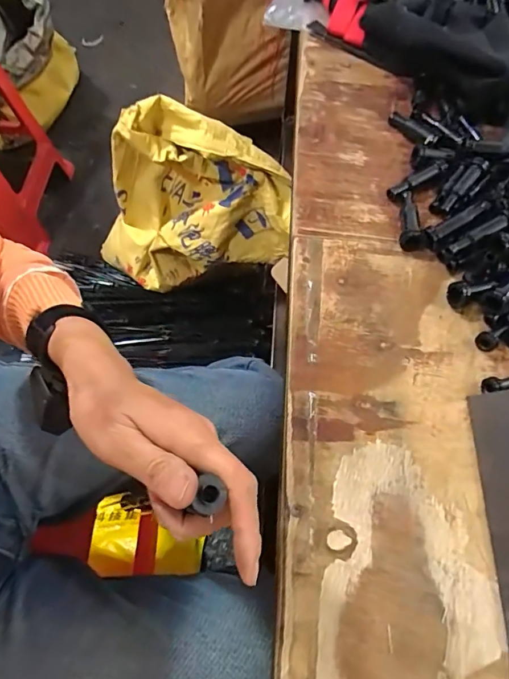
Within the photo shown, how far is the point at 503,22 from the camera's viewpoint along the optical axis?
50.8 cm

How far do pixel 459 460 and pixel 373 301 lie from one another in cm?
15.6

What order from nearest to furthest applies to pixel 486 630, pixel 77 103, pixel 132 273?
pixel 486 630 → pixel 132 273 → pixel 77 103

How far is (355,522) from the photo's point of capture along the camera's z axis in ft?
1.095

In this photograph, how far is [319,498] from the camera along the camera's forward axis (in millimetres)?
340

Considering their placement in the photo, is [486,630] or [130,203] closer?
[486,630]

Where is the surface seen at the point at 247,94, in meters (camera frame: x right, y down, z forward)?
(-0.019, -0.712, 1.280)

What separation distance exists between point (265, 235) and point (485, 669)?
80.3 cm

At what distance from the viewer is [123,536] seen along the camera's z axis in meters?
0.984

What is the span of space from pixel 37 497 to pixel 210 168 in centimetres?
68.8

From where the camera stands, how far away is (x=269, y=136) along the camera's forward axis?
1.710 metres

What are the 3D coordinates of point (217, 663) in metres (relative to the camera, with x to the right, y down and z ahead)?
(-0.030, 0.269, 0.363)

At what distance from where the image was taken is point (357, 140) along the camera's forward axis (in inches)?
19.97

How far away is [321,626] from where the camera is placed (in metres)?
0.303

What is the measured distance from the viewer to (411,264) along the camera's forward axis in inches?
17.14

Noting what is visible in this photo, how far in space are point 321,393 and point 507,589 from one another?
0.192 meters

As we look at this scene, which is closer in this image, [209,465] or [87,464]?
[209,465]

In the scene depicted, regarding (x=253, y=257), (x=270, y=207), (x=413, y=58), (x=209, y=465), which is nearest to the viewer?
(x=209, y=465)

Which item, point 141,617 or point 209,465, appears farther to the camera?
point 141,617

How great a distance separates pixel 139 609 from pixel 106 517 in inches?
26.45

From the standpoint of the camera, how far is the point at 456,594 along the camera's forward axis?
316mm

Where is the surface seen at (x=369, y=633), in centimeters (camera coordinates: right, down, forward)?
(8.0, 20.4, 30.4)

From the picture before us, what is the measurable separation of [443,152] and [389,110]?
0.100m
